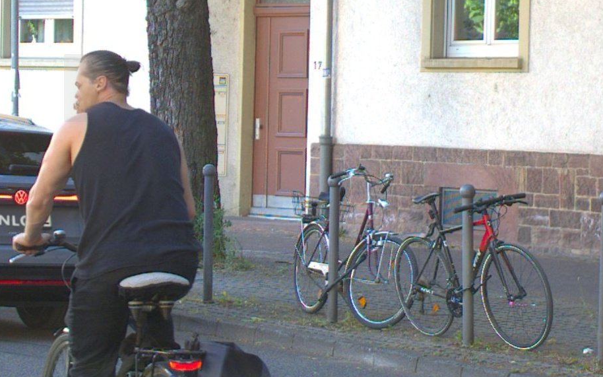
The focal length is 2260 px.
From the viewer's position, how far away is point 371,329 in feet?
51.2

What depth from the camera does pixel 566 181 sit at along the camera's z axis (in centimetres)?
2120

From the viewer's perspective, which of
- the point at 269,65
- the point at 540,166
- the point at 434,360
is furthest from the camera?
the point at 269,65

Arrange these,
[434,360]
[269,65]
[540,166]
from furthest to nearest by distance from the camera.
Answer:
1. [269,65]
2. [540,166]
3. [434,360]

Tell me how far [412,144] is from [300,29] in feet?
9.39

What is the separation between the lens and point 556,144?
21.5m

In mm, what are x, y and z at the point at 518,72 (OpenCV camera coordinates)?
(2101, -1112, 21872)

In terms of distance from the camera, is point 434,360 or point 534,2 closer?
point 434,360

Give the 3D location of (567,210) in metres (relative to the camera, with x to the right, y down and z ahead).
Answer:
(2.50, 0.21, 21.30)

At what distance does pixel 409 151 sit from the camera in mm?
23056

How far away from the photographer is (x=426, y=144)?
899 inches

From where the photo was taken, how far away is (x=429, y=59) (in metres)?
22.8

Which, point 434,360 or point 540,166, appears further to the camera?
point 540,166

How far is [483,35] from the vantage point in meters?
22.9

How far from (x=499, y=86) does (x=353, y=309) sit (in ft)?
22.0

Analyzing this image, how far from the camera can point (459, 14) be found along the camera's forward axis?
74.3 ft

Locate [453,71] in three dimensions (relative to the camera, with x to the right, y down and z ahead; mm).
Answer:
(1516, -1159, 22538)

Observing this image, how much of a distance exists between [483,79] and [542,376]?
940cm

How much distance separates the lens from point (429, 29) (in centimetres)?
2286

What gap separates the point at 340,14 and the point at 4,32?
5.50 meters

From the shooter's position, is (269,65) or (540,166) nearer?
(540,166)

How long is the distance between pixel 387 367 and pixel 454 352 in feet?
1.42

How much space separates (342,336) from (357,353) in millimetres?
523
